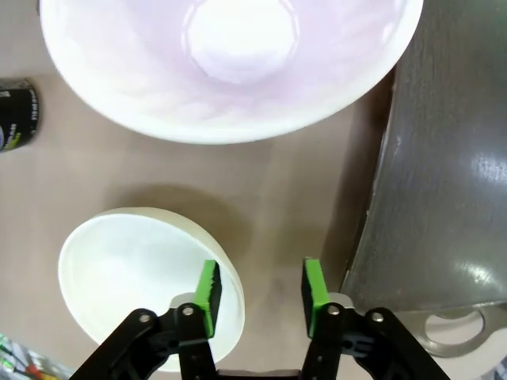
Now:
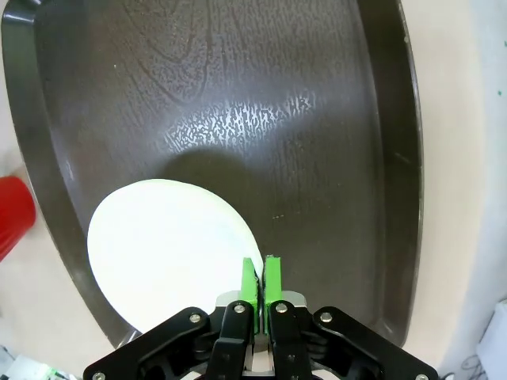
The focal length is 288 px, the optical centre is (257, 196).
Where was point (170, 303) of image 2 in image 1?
out of view
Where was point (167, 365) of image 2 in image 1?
on the gripper
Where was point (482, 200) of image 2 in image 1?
out of view
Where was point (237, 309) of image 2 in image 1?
on the gripper
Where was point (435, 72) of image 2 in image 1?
out of view
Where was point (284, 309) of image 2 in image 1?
on the gripper
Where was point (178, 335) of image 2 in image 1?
on the gripper
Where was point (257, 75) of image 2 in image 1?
out of view
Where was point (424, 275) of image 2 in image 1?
out of view
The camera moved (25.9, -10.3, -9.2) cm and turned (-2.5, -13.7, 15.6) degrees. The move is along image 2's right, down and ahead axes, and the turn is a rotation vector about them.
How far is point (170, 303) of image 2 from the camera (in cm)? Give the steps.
In image 1: out of view, so can't triangulate
Depth ≈ 17.6 cm
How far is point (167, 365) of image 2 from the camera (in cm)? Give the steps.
In image 1: it moves with the camera, so can't triangulate
Depth ≈ 8.2 cm
